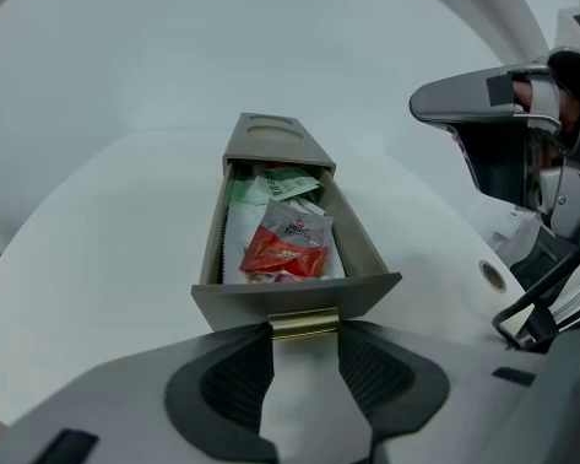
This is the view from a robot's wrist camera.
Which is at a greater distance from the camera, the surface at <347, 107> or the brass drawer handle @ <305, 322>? the surface at <347, 107>
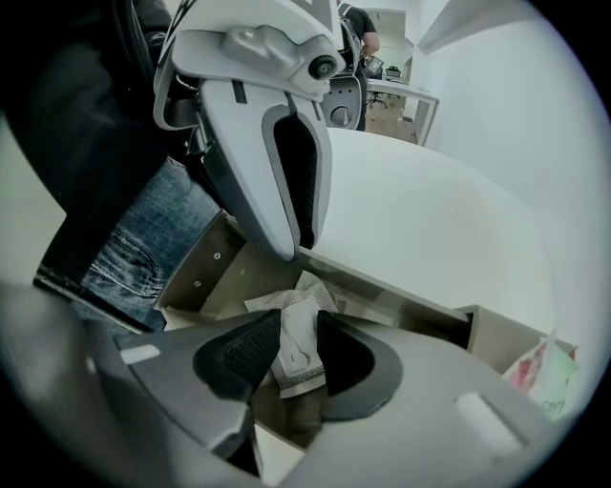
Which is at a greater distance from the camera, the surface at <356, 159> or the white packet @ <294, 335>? the surface at <356, 159>
